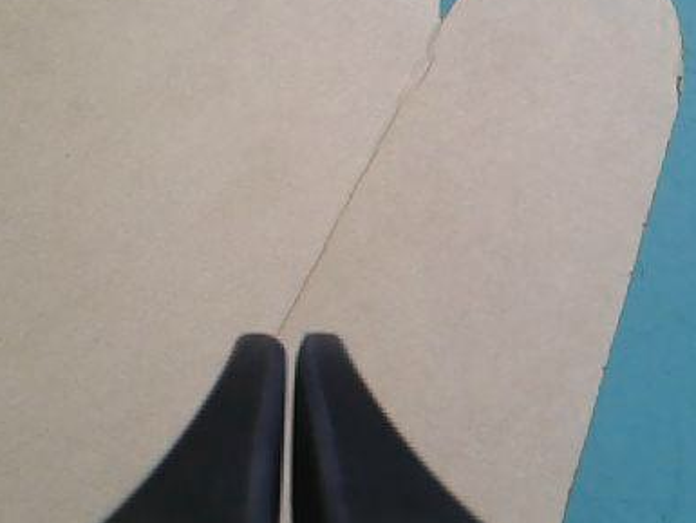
Camera-to-lid panel at [102, 171] range (centimetres)? Don't use digits.
=> Thirty-two centimetres.
The point at [642, 2] vs the point at [353, 205]: is the first one farther from the camera?
=> Yes.
Camera-wise, the point at [102, 493] or the point at [357, 480], which is closer?
=> The point at [357, 480].
